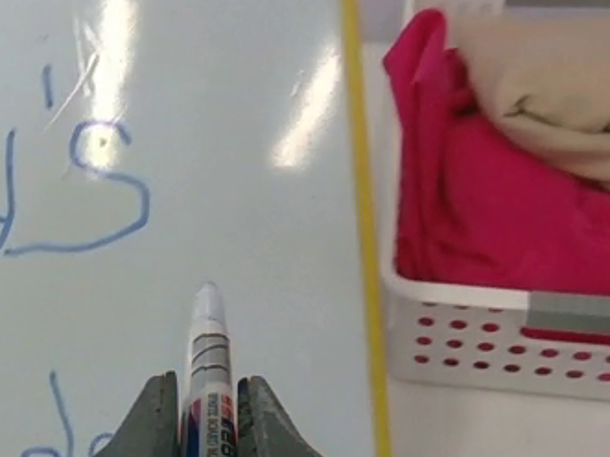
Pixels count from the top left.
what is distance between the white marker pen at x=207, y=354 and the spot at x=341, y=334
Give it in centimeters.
14.0 cm
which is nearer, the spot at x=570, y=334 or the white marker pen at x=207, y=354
The white marker pen at x=207, y=354
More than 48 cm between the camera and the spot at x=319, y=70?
No
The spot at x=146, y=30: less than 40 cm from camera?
Yes
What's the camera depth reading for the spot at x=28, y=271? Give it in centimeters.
28.8 cm
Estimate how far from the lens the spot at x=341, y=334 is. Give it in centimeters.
28.9 cm
